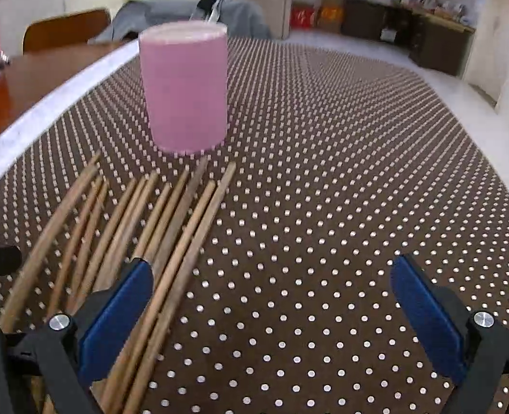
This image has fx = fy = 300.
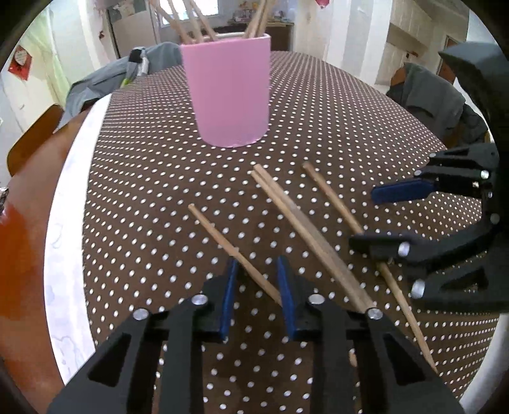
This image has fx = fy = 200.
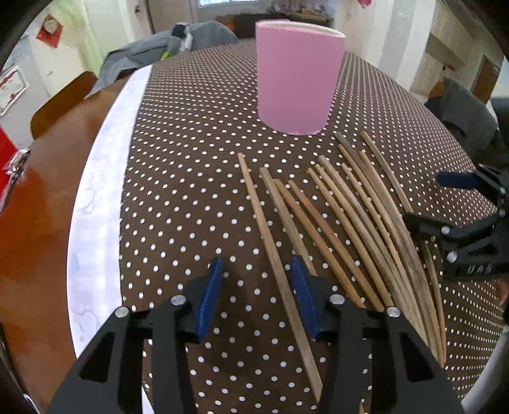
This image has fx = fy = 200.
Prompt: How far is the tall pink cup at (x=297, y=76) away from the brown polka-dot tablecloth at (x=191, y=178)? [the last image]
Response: Roughly 122 millimeters.

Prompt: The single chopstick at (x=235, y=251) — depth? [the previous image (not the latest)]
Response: Roughly 129 millimeters.

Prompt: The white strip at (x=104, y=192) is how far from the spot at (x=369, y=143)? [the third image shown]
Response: Roughly 282 millimeters.

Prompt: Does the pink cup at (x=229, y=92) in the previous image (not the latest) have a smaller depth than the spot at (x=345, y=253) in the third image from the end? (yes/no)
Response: Yes.

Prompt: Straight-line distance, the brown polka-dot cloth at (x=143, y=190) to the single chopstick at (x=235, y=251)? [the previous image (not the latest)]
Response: Roughly 105 millimeters.

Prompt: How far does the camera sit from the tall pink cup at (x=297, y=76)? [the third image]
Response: Roughly 127 millimeters.

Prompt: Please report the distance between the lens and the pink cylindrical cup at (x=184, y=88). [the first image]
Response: Roughly 229 millimeters.

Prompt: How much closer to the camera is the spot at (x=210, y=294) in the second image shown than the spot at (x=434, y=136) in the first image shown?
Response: 255 millimeters.

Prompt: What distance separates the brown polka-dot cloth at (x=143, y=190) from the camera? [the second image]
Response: Roughly 157 millimeters.

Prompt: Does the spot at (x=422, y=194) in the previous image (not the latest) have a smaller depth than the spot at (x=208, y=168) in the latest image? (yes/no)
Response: Yes.

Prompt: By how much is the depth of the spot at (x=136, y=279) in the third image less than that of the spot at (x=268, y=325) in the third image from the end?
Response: 50 millimeters.

